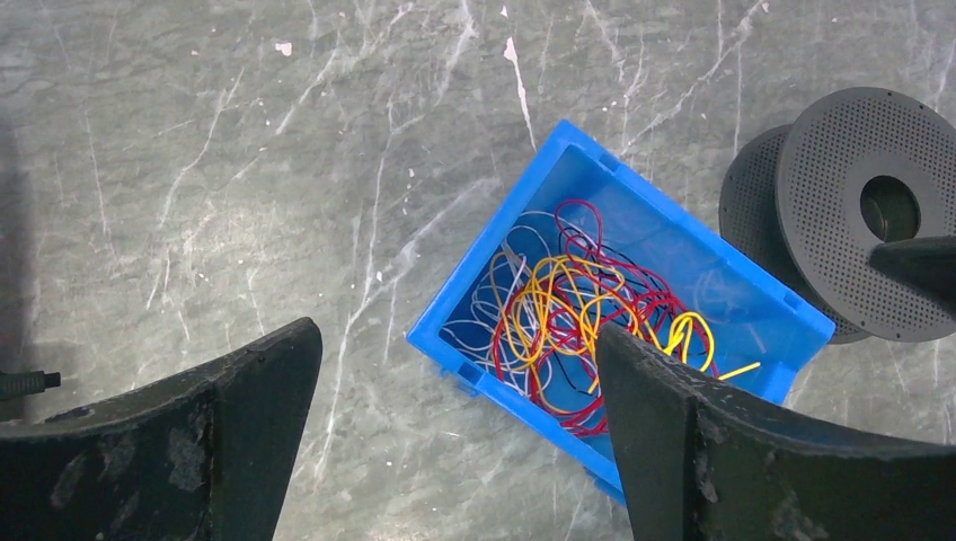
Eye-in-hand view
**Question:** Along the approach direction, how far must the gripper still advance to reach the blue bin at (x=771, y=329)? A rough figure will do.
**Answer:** Roughly 0.09m.

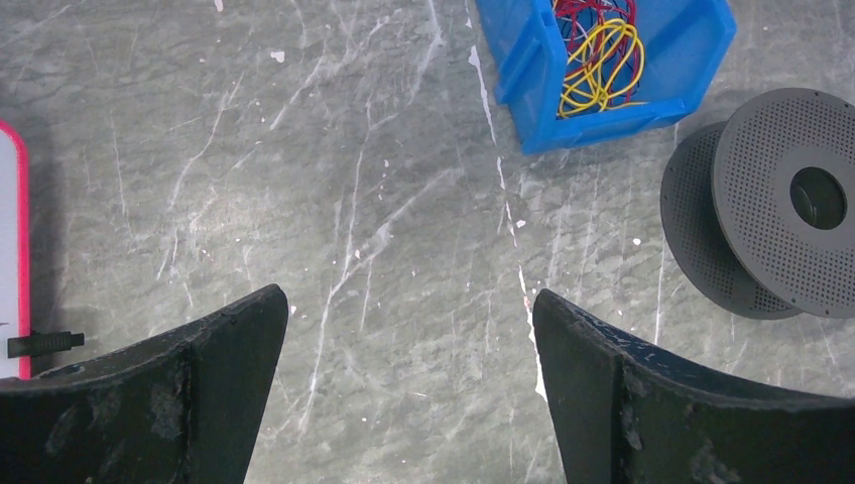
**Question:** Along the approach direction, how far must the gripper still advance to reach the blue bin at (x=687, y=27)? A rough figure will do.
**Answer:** Roughly 0.26m.

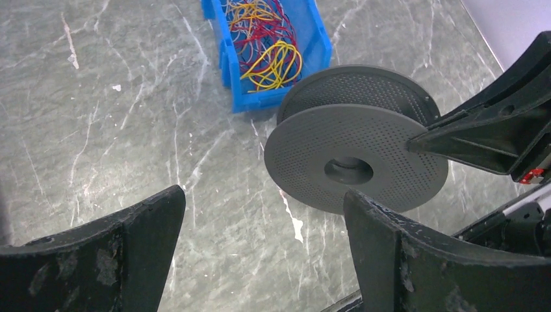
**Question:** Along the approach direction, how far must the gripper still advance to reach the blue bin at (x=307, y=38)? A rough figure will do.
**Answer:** Roughly 0.35m.

